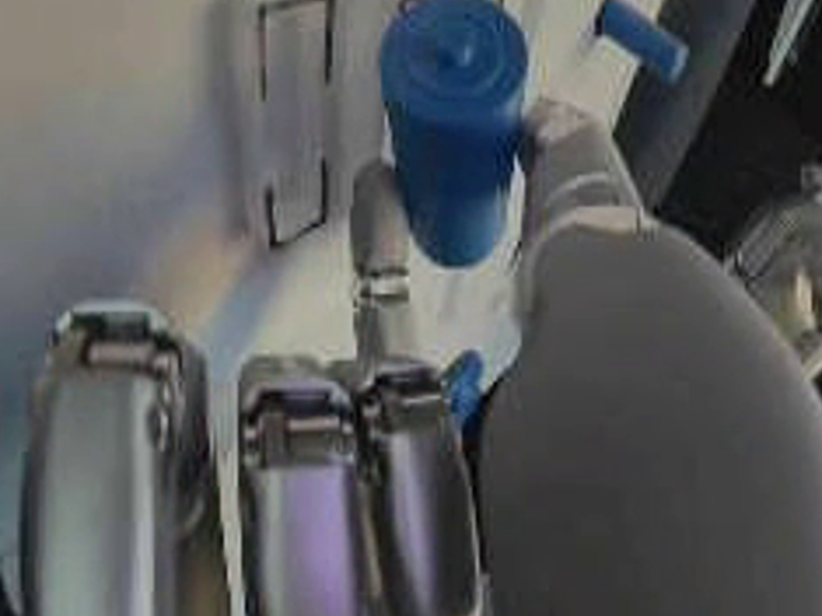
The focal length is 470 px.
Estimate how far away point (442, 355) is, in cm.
29.1
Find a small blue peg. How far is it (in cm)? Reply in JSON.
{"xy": [641, 33], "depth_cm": 19.2}
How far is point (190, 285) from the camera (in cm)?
11.0
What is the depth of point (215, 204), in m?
0.10
